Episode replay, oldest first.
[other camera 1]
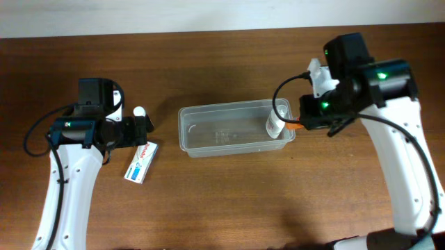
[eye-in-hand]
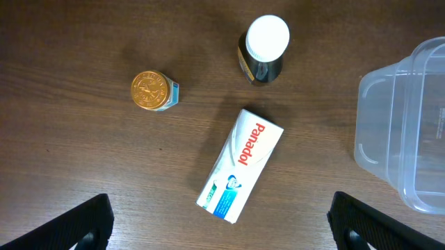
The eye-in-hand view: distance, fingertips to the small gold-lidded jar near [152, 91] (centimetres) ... 16.4
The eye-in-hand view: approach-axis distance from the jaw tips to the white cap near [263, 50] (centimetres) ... 10.2
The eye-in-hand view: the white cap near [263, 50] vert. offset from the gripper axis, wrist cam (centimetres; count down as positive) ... -4.9
